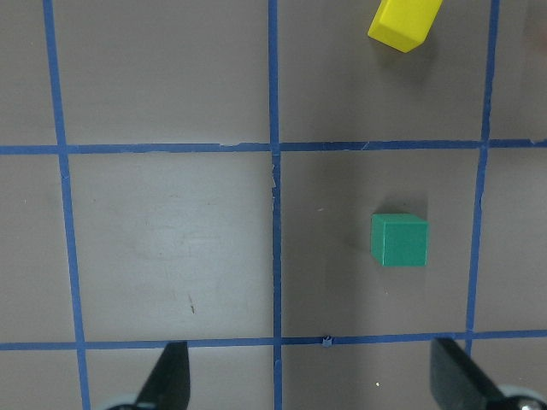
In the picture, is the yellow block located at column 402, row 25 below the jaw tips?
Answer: No.
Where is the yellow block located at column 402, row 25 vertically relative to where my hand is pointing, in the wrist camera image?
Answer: Up: 209 mm.
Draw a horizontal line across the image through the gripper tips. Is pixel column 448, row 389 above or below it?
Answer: Below.
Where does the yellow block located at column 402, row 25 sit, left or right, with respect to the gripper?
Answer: Right.
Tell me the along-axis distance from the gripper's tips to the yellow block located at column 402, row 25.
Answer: 245 mm.
